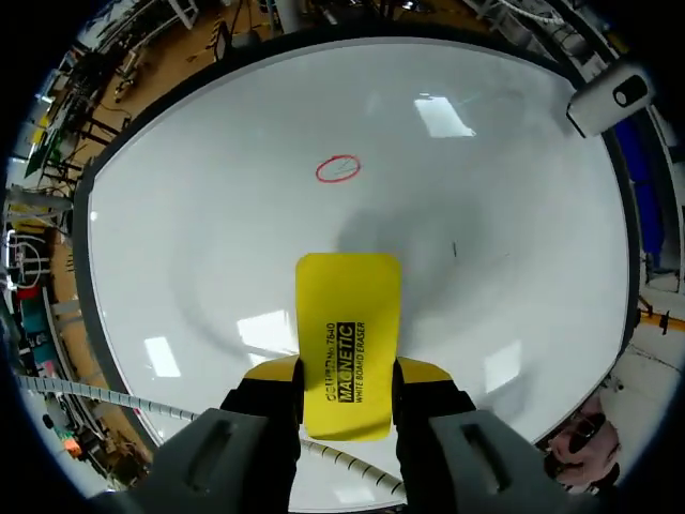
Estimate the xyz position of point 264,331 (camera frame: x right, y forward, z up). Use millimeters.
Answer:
(-65, 163, -54)

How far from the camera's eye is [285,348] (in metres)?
0.16

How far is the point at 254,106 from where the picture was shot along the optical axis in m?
0.16

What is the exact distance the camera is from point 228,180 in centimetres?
15.9

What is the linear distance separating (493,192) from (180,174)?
285 mm

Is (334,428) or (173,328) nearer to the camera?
(334,428)

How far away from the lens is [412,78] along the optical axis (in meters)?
0.15

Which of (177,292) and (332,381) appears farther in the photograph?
(177,292)

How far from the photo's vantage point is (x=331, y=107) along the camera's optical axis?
0.511 ft

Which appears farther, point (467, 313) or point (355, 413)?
point (467, 313)

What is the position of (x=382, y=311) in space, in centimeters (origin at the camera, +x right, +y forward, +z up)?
(1.5, 9.4, -2.1)

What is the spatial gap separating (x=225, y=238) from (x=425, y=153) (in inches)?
6.80

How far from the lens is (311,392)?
0.300ft

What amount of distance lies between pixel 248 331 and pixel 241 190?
11.3 cm

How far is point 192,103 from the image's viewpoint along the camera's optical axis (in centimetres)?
15.6

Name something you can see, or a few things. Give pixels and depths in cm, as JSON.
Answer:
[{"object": "yellow eraser", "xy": [345, 343], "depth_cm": 9.3}]

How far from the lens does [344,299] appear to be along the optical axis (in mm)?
93

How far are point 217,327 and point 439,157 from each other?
23.0 cm
